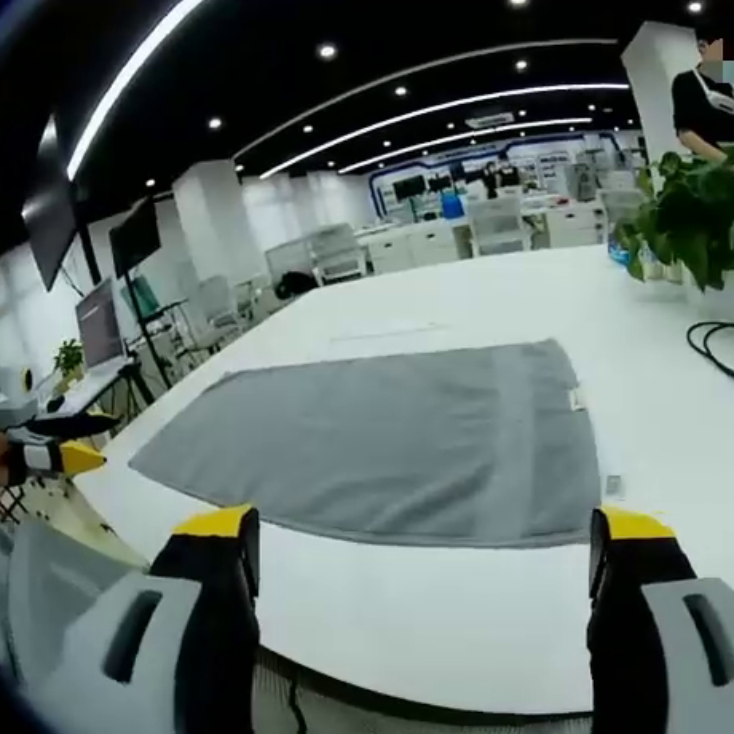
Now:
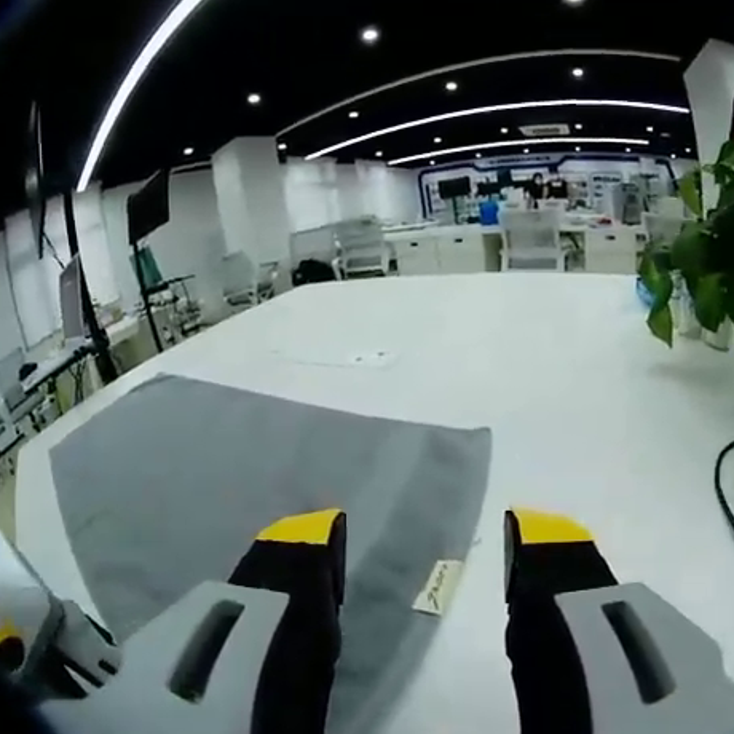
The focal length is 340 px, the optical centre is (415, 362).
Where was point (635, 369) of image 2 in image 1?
[624, 300]
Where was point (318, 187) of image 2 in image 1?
[274, 204]
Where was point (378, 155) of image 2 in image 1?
[330, 165]
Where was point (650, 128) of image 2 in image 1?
[592, 106]
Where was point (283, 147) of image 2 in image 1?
[240, 168]
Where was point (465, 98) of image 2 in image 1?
[413, 100]
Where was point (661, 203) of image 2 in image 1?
[611, 177]
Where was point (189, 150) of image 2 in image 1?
[151, 182]
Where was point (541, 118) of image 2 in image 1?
[487, 110]
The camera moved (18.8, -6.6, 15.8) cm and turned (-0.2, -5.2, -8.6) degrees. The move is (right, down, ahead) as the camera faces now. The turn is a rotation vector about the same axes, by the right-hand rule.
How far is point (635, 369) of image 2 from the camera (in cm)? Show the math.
Same point in image 1: (624, 300)
Lens distortion: too large to triangulate
Depth ~ 35.6 cm
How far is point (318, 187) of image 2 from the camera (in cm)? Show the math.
Same point in image 1: (274, 204)
Lens distortion: too large to triangulate
Depth ~ 548.5 cm
